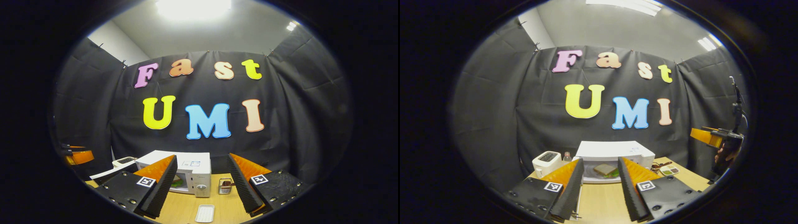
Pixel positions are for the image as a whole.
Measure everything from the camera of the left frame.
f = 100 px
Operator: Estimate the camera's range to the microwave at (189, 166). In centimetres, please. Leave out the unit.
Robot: 39
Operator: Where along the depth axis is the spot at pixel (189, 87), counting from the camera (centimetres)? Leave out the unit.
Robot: 77
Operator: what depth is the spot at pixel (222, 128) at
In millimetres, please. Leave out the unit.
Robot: 687
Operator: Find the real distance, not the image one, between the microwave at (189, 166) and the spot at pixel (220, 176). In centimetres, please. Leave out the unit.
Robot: 35
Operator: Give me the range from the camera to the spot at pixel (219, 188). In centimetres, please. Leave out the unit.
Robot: 38
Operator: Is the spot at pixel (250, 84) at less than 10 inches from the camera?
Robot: no
